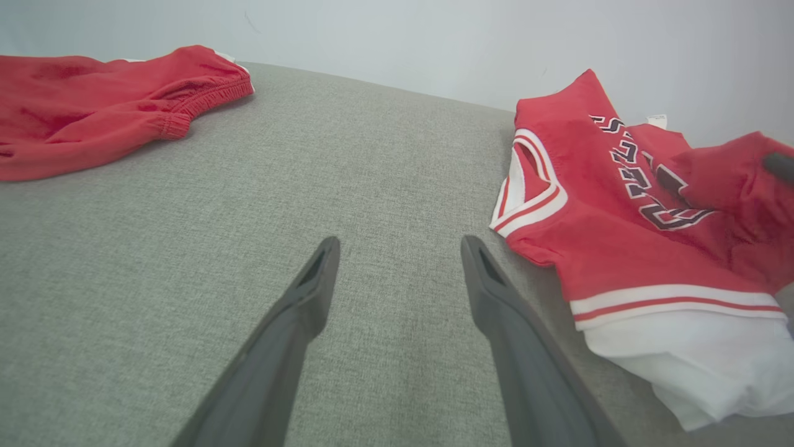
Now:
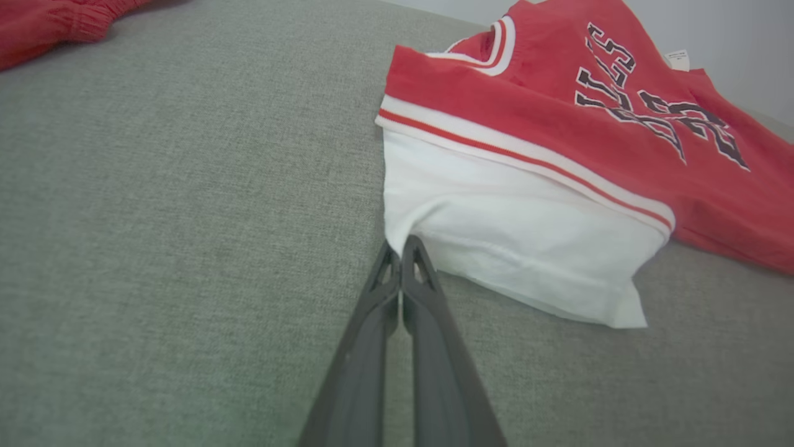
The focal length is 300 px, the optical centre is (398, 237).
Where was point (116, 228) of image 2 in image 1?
[189, 296]
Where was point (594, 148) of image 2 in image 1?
[573, 236]
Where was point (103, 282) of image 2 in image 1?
[177, 339]
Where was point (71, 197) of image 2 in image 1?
[158, 270]
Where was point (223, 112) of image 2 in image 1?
[272, 202]
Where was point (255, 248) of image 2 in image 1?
hidden
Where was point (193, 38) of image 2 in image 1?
[252, 137]
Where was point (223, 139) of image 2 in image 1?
[271, 225]
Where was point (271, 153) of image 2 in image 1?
[307, 237]
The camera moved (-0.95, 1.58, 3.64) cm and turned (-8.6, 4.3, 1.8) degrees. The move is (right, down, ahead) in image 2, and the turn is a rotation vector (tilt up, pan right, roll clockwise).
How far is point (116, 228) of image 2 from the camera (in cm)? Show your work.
Same point in image 1: (189, 296)
Lens distortion: too large to triangulate
Estimated depth ≈ 11.6 cm
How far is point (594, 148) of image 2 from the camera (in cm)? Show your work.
Same point in image 1: (573, 236)
Lens distortion: small
With the camera's turn undone = (573, 236) rotated by (8.6, -4.3, -1.8) degrees = (545, 186)
Disparity in x = 545 - 594 = -49 px
Pixels from centre = 545 - 398 = 147 px
Depth = (focal length · move right - pixels from centre · move ahead) / disparity = (300 · (-0.95) - 147 · 3.64) / (-49) = (-285 - 535.08) / (-49) = -820.08 / (-49) = 16.7 cm
